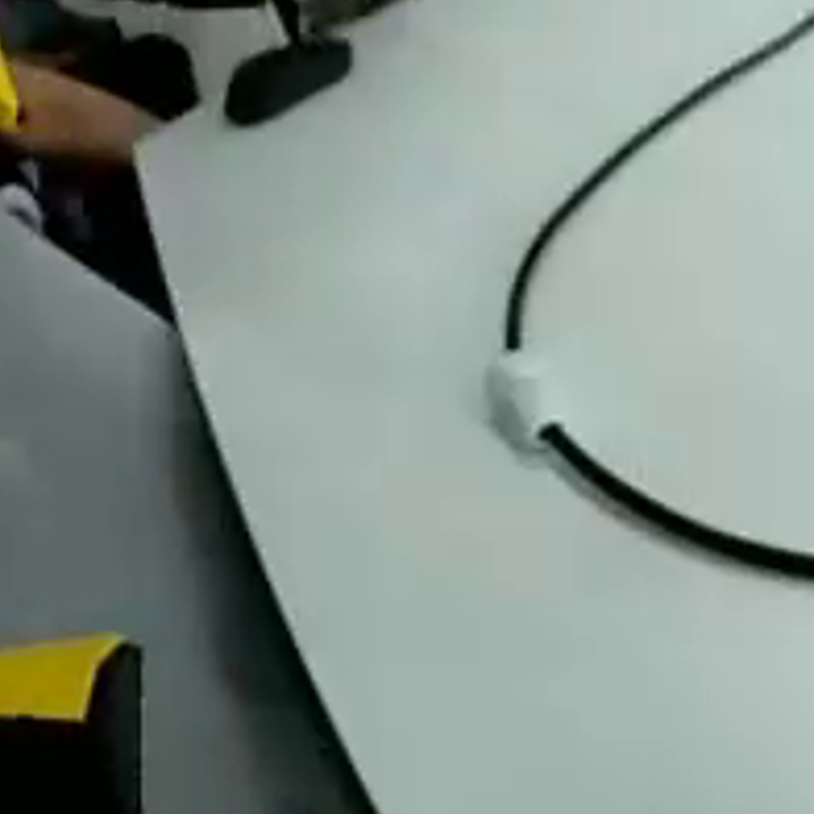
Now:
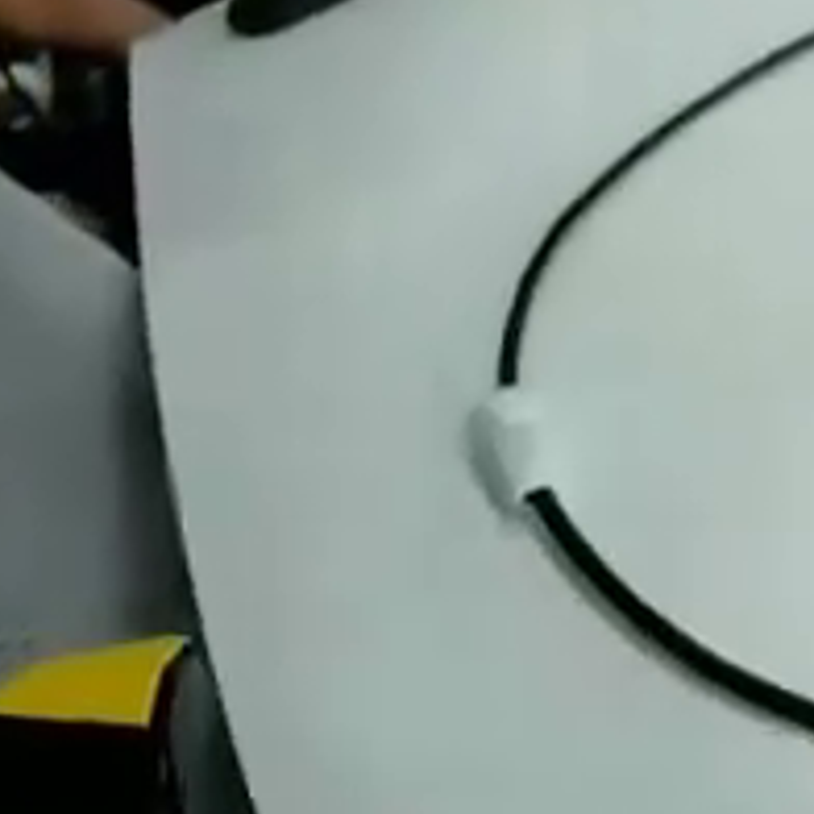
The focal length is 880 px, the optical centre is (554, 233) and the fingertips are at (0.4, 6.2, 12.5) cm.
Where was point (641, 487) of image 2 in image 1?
[640, 420]
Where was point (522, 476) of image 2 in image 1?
[534, 416]
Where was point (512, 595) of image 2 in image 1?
[536, 512]
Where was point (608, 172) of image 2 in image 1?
[583, 186]
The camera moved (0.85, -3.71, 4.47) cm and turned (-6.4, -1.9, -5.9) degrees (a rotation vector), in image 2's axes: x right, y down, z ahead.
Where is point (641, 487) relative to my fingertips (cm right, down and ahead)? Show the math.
Match in image 1: (640, 420)
Lens distortion: small
With the camera's turn undone = (640, 420) rotated by (6.4, 1.9, 5.9) degrees = (653, 329)
Disparity in y = 329 − 487 = -158 px
Pixels from centre = 329 − 233 = 96 px
Depth = (focal length × move down − pixels from centre × move ahead) / disparity = (880 × (-3.71) − 96 × 4.47) / (-158) = (-3264.8 − 429.12) / (-158) = -3693.92 / (-158) = 23.4 cm
Right of the camera ≈ 2.4 cm
Down from the camera ≈ 7.0 cm
Offset = (right, down, depth) − fingertips = (2.4, 7.0, 23.4) − (0.4, 6.2, 12.5) = (2.0, 0.8, 10.9) cm
Between the fingers? no
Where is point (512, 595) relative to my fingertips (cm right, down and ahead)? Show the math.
Match in image 1: (536, 512)
Lens distortion: large, but it mostly cancels out here
With the camera's turn undone = (536, 512) rotated by (6.4, 1.9, 5.9) degrees = (542, 405)
Disparity in y = 405 − 595 = -190 px
Pixels from centre = 405 − 233 = 172 px
Depth = (focal length × move down − pixels from centre × move ahead) / disparity = (880 × (-3.71) − 172 × 4.47) / (-190) = (-3264.8 − 768.84) / (-190) = -4033.64 / (-190) = 21.2 cm
Right of the camera ≈ -1.1 cm
Down from the camera ≈ 9.3 cm
Offset = (right, down, depth) − fingertips = (-1.1, 9.3, 21.2) − (0.4, 6.2, 12.5) = (-1.5, 3.1, 8.7) cm
Between the fingers? no
